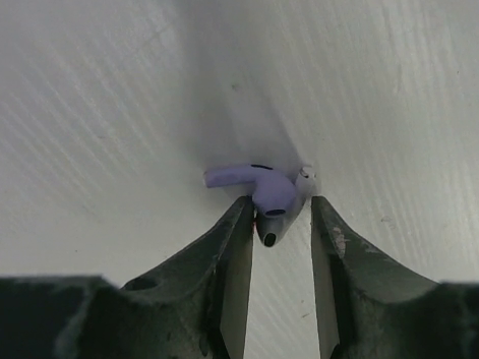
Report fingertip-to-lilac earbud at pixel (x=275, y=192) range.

0.010 metres

